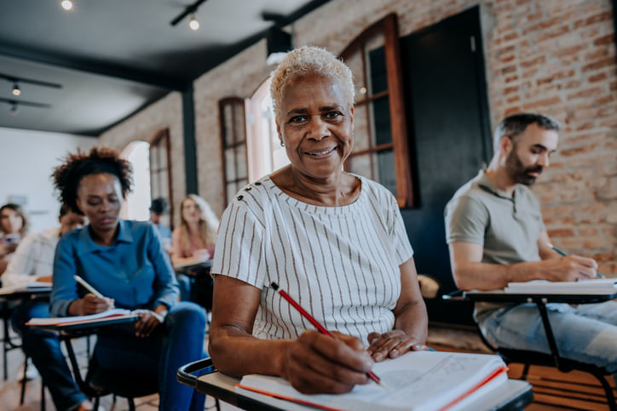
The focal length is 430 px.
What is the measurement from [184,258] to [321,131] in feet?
12.9

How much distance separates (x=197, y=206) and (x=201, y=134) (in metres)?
2.22

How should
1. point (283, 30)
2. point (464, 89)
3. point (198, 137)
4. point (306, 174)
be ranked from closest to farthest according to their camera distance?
point (306, 174)
point (464, 89)
point (283, 30)
point (198, 137)

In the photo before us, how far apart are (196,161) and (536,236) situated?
18.1 feet

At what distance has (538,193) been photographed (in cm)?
314

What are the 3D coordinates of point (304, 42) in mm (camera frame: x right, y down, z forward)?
(-45, -1920, 5066)

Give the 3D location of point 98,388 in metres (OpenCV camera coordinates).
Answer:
(-0.82, 0.71, 1.67)

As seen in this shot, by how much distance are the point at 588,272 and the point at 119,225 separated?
209cm

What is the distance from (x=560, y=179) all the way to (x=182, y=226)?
3.72 metres

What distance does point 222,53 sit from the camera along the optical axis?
19.8 ft

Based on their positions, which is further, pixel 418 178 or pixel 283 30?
pixel 283 30

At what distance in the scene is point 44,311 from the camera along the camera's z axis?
2.88m

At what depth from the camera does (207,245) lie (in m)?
4.76

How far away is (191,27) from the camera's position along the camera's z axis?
15.7 feet

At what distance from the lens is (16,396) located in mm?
3043

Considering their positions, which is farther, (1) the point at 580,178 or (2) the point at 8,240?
(2) the point at 8,240

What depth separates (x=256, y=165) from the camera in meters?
5.93

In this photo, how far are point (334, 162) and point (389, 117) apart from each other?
2985 millimetres

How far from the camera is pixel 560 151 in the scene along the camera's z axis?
3.02m

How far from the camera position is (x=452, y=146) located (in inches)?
141

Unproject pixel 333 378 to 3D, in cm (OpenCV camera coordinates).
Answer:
(4, 27, 66)

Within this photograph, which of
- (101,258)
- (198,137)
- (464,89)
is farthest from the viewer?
(198,137)

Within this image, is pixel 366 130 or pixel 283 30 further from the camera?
pixel 283 30
